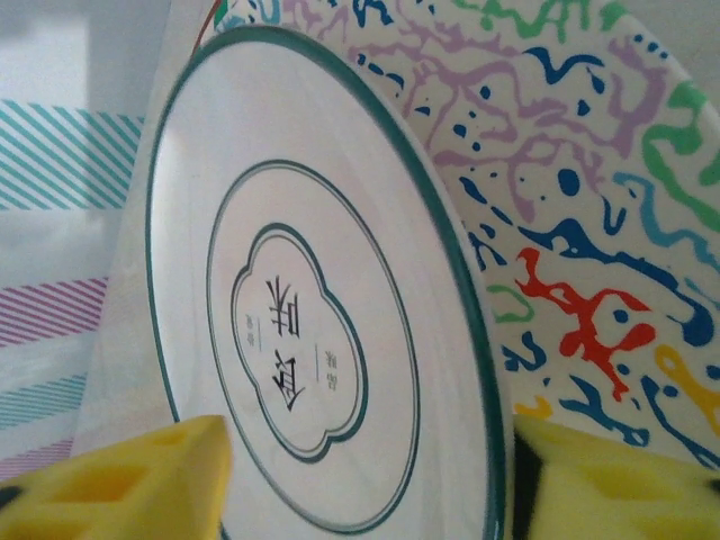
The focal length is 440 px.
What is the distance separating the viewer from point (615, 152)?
0.087 meters

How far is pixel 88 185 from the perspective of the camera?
329mm

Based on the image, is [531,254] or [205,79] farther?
[205,79]

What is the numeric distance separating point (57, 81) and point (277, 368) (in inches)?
9.16

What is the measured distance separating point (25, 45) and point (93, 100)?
0.149 feet

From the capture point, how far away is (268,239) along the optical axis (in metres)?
0.161

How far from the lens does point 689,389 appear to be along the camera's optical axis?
0.085m

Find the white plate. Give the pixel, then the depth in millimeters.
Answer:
[294, 339], 163 millimeters

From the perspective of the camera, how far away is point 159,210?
8.41 inches

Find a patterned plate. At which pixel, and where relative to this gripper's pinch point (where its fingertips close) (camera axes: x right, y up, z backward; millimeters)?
[585, 225], offset (48, 45, -2)

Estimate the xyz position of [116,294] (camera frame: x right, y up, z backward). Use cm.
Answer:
(-20.4, -1.9, -37.5)

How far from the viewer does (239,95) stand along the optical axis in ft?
0.463

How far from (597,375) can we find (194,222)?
0.557 ft

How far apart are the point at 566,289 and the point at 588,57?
4.9cm

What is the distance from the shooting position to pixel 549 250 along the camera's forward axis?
102 millimetres

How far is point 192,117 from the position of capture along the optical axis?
167 millimetres

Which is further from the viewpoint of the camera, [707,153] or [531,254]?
[531,254]

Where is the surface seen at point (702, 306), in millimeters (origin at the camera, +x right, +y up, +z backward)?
(64, -6, -80)

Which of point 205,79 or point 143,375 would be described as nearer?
point 205,79
